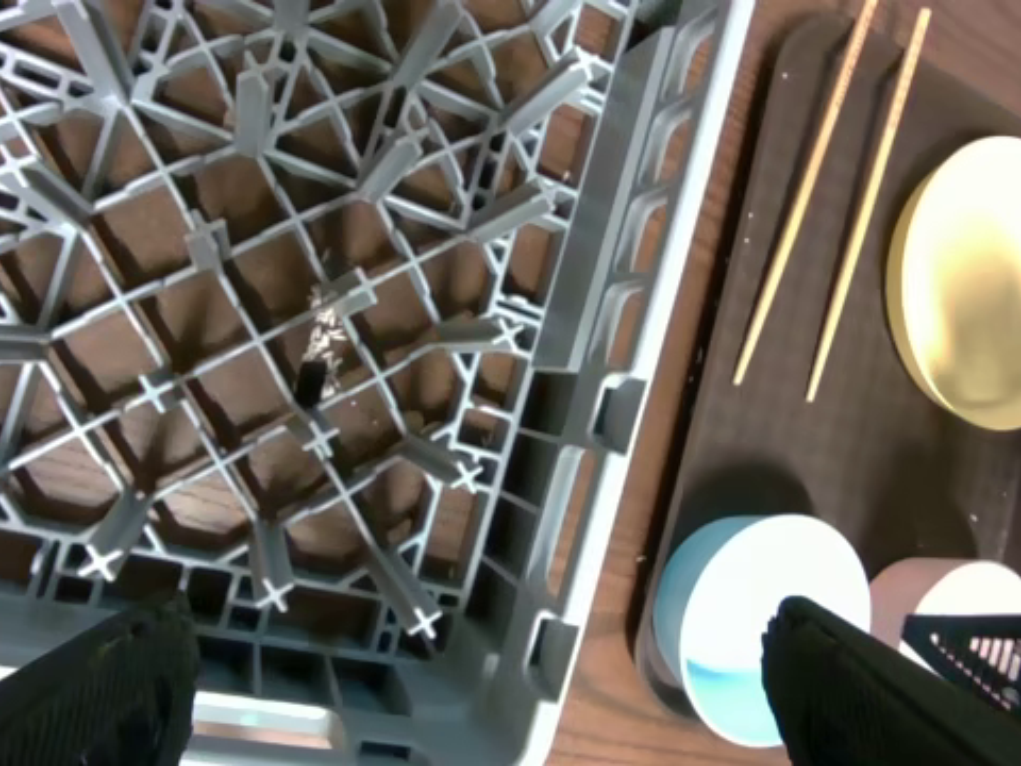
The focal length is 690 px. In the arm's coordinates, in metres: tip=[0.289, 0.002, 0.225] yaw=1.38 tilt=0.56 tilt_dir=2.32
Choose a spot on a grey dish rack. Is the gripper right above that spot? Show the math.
Grey dish rack: pixel (420, 673)
Spot straight below the gripper: (301, 451)
Error right in the image ≈ 0.052 m
Error up in the image ≈ -0.100 m
Image right, in the arm's axes = (cos(yaw), sin(yaw)) = (cos(1.38), sin(1.38)) = (0.190, 0.982)
Image up, in the arm's axes = (-sin(yaw), cos(yaw)) = (-0.982, 0.190)
Move = error right * image right + error up * image up = 0.052 * (0.190, 0.982) + (-0.100) * (-0.982, 0.190) = (0.108, 0.032) m
New position = tip + move = (0.289, 0.002) + (0.108, 0.032) = (0.397, 0.034) m
Length of the move = sqrt(0.108^2 + 0.032^2) = 0.113 m
Lined up (within 0.02 m)? 0.113 >= 0.02, so no
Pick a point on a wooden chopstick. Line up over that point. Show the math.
Wooden chopstick: pixel (830, 328)
Spot straight below the gripper: (301, 451)
Error right in the image ≈ 0.304 m
Error up in the image ≈ 0.067 m
Image right, in the arm's axes = (cos(yaw), sin(yaw)) = (cos(1.38), sin(1.38)) = (0.190, 0.982)
Image up, in the arm's axes = (-sin(yaw), cos(yaw)) = (-0.982, 0.190)
Move = error right * image right + error up * image up = 0.304 * (0.190, 0.982) + 0.067 * (-0.982, 0.190) = (-0.008, 0.311) m
New position = tip + move = (0.289, 0.002) + (-0.008, 0.311) = (0.281, 0.313) m
Length of the move = sqrt((-0.008)^2 + 0.311^2) = 0.311 m
Lined up before moving (within 0.02 m)? 0.311 >= 0.02, so no
